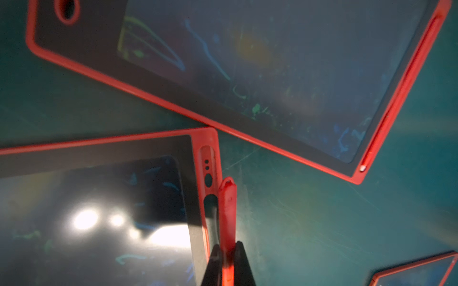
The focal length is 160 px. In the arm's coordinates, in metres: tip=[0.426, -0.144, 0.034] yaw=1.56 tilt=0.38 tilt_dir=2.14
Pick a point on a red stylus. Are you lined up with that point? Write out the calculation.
Red stylus: at (227, 210)
Spot straight below the gripper: (219, 228)
Gap right in the picture ≈ -0.002 m
Gap up in the picture ≈ 0.029 m
Picture right, in the arm's axes = (cos(yaw), sin(yaw)) = (cos(1.56), sin(1.56)) = (0.011, 1.000)
Picture up, in the arm's axes = (-sin(yaw), cos(yaw)) = (-1.000, 0.011)
Move = gap right · picture right + gap up · picture up = -0.002 · (0.011, 1.000) + 0.029 · (-1.000, 0.011) = (-0.029, -0.002) m
New position = tip + move = (0.426, -0.144) + (-0.029, -0.002) = (0.397, -0.146) m
Distance to move = √((-0.029)² + (-0.002)²) = 0.029 m
Lined up (within 0.02 m)? 0.029 ≥ 0.02, so no
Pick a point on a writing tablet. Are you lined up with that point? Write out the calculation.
Writing tablet: at (99, 198)
Spot straight below the gripper: (219, 228)
Gap right in the picture ≈ -0.063 m
Gap up in the picture ≈ 0.033 m
Picture right, in the arm's axes = (cos(yaw), sin(yaw)) = (cos(1.56), sin(1.56)) = (0.011, 1.000)
Picture up, in the arm's axes = (-sin(yaw), cos(yaw)) = (-1.000, 0.011)
Move = gap right · picture right + gap up · picture up = -0.063 · (0.011, 1.000) + 0.033 · (-1.000, 0.011) = (-0.034, -0.063) m
New position = tip + move = (0.426, -0.144) + (-0.034, -0.063) = (0.392, -0.207) m
Distance to move = √((-0.034)² + (-0.063)²) = 0.072 m
Lined up (within 0.02 m)? 0.072 ≥ 0.02, so no
